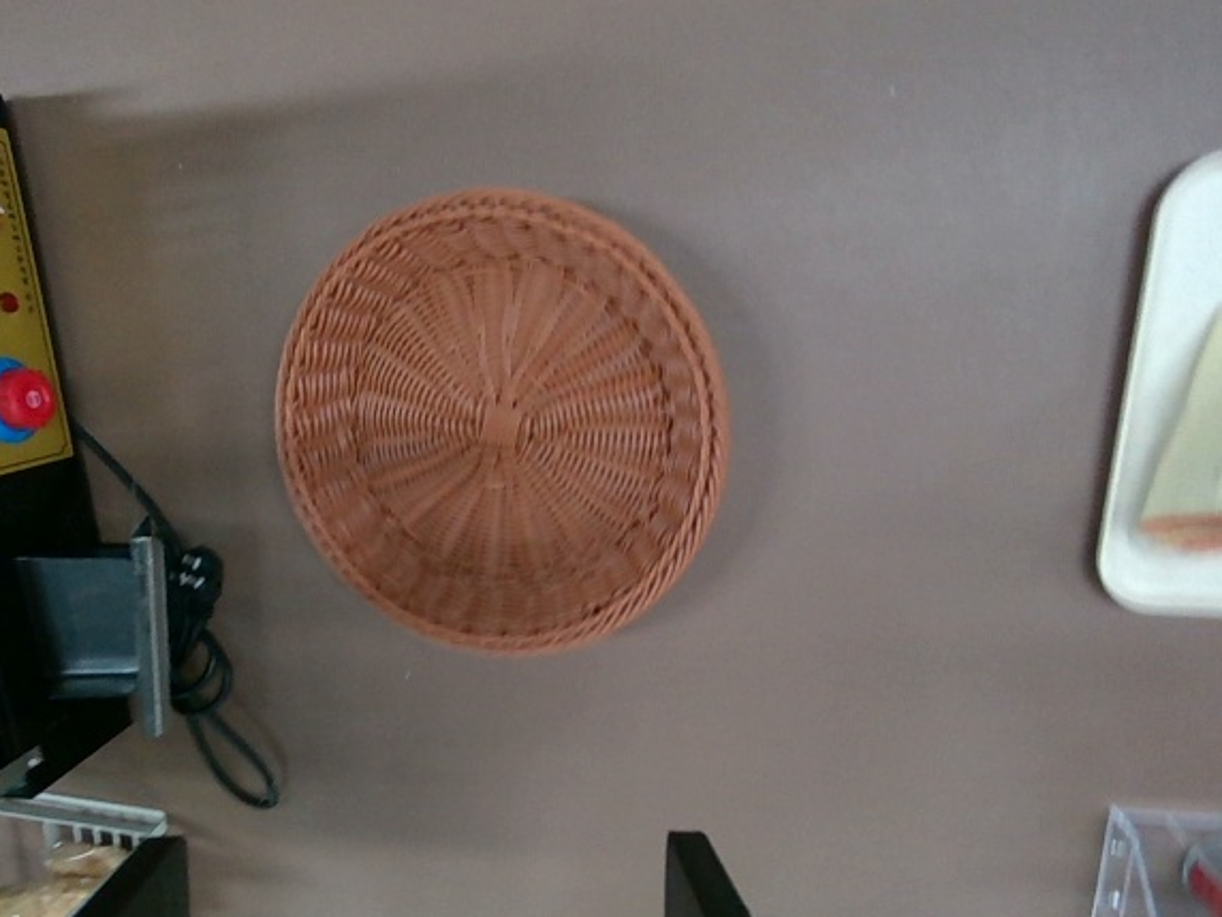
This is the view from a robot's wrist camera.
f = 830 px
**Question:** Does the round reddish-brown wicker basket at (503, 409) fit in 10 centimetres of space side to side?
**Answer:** No

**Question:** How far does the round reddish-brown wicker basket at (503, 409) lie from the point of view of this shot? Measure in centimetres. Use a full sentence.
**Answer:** The round reddish-brown wicker basket at (503, 409) lies at roughly 55.7 centimetres from the camera.

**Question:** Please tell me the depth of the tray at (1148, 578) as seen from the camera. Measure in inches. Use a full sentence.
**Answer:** Seen from the camera, the tray at (1148, 578) lies at a depth of 20.4 inches.

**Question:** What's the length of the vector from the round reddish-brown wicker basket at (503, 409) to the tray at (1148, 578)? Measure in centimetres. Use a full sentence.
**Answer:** The actual distance between the round reddish-brown wicker basket at (503, 409) and the tray at (1148, 578) is close to 42.4 centimetres.

